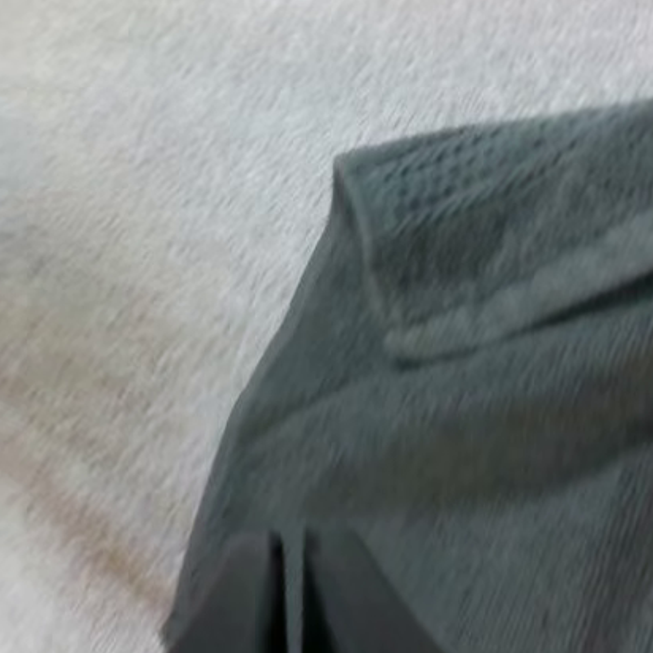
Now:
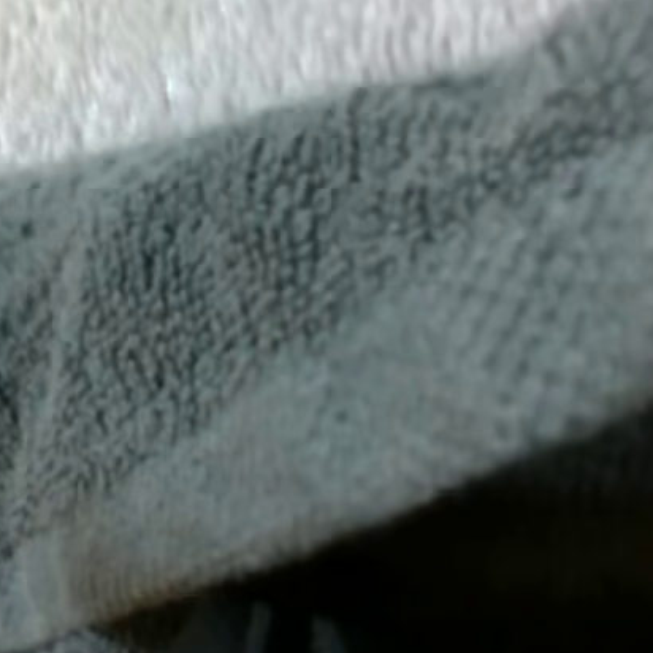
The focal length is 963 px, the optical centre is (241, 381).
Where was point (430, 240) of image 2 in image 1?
out of view
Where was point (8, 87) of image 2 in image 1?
[515, 86]
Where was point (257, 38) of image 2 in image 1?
out of view
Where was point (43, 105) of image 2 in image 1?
[536, 94]
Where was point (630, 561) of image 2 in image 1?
out of view
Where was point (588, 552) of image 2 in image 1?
out of view
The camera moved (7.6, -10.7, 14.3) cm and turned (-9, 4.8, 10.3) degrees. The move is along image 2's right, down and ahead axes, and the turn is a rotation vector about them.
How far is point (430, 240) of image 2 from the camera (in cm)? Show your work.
Match in image 1: out of view, so can't triangulate
Depth by eye ≈ 9.8 cm
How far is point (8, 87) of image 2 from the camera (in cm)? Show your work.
Match in image 1: (515, 86)
Lens distortion: small
With the camera's turn undone = (515, 86) rotated by (9, -4.8, -10.3) degrees = (372, -122)
Shift in x = 372 − 8 = 364 px
Pixels from centre = 372 − 241 = 131 px
Depth = (focal length × move right − pixels from centre × move ahead) / shift = (963 × 7.6 − 131 × 14.3) / 364 = (7318.8 − 1873.3) / 364 = 5445.5 / 364 = 15.0 cm
